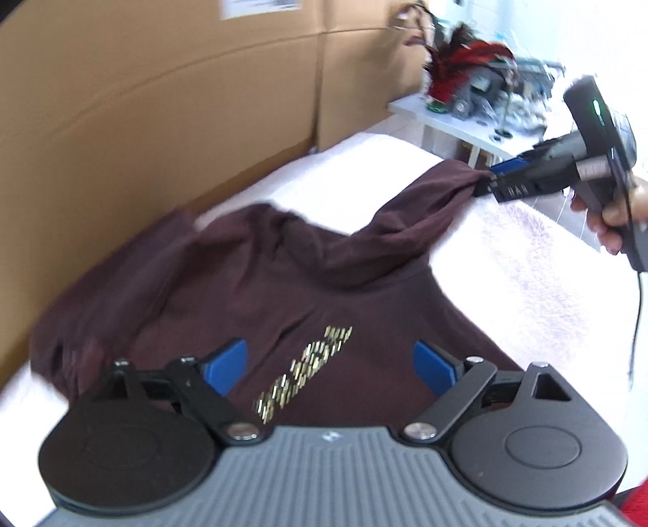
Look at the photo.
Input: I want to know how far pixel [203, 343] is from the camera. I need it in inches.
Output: ~7.4 inches
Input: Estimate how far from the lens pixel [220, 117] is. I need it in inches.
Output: ~9.3 inches
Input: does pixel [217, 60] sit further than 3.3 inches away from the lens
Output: yes
